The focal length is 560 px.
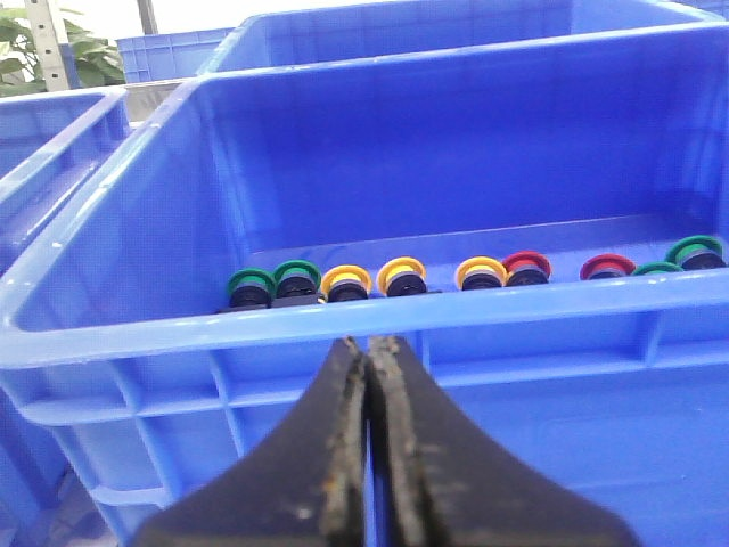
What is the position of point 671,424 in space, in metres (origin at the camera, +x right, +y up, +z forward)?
(0.105, -0.060, 0.195)

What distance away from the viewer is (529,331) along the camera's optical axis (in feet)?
0.55

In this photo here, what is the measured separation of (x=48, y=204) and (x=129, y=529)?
0.560ft

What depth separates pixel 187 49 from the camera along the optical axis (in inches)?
48.51

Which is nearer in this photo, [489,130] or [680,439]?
[680,439]

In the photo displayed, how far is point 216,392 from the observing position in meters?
0.18

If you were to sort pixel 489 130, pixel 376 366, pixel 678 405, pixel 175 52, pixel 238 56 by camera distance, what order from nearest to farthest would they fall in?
pixel 376 366
pixel 678 405
pixel 489 130
pixel 238 56
pixel 175 52

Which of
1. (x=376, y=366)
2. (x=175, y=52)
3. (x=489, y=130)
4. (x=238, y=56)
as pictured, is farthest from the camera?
(x=175, y=52)

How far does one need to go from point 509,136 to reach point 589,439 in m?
0.30

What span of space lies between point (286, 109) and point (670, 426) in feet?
1.11

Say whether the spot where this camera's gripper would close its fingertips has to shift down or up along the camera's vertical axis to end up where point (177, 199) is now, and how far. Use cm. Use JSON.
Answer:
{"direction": "up", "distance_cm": 6.4}

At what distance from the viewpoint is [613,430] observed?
195 millimetres

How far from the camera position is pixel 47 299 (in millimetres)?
202

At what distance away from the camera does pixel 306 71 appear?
1.384 ft

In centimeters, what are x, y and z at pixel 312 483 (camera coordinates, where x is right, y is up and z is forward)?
(-0.6, -2.6, 6.3)

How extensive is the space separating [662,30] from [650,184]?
12.4 centimetres

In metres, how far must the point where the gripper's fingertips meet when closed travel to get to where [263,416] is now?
0.08

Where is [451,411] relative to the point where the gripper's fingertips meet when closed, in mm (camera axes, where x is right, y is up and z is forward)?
(13, 9, -33)

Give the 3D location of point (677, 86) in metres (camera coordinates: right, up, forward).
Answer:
(0.240, 0.126, 0.436)

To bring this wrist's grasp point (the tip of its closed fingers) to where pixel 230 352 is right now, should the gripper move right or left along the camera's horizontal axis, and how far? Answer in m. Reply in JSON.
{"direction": "left", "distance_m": 0.040}

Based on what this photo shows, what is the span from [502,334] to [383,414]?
0.278 ft

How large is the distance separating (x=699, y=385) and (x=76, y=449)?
0.686ft

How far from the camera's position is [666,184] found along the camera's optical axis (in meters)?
0.48

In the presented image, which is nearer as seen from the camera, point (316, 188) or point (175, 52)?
point (316, 188)

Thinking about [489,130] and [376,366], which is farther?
[489,130]

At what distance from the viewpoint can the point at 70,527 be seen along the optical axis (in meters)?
0.28

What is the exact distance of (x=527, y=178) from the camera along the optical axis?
18.56 inches
